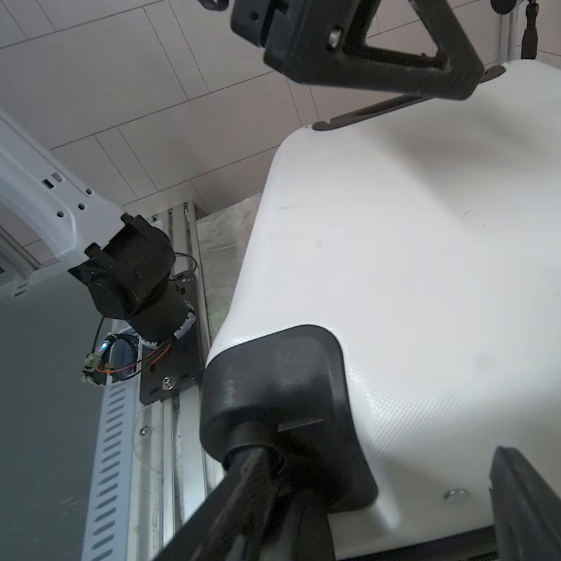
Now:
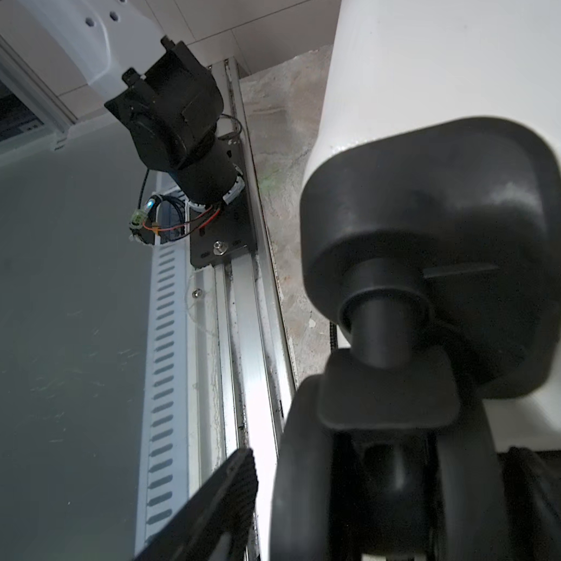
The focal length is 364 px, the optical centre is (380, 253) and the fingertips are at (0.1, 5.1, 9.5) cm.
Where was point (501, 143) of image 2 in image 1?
[315, 344]
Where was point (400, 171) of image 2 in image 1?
[259, 364]
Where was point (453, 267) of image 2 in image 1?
[298, 422]
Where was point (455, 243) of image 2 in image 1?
[291, 410]
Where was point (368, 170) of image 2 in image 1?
[240, 364]
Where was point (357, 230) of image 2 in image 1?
[231, 406]
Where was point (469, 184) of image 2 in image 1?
[298, 372]
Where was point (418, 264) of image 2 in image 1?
[275, 422]
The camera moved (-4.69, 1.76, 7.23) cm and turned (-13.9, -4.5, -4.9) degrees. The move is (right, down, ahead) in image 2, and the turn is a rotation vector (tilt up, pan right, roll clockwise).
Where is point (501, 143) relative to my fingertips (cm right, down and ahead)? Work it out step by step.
In image 1: (315, 344)
Lens distortion: small
Corrected for the turn = (315, 344) rotated by (13.9, 4.5, 4.9) degrees = (342, 249)
Parallax in x = 342 - 501 = -159 px
Pixels from centre = 342 - 380 = -38 px
Depth = (focal length * move right - pixels from centre * move ahead) / parallax = (364 * (-4.69) - (-38) * 7.23) / (-159) = (-1707.16 - (-274.74)) / (-159) = -1432.42 / (-159) = 9.0 cm
Right of the camera = (x - centre x) * depth / focal length = (501 - 380) * 9.0 / 364 = 3.0 cm
Down from the camera = (y - centre y) * depth / focal length = (143 - 253) * 9.0 / 364 = -2.7 cm
Offset = (right, down, depth) - fingertips = (3.0, -2.7, 9.0) - (0.1, 5.1, 9.5) = (2.9, -7.8, -0.5) cm
Between the fingers? no
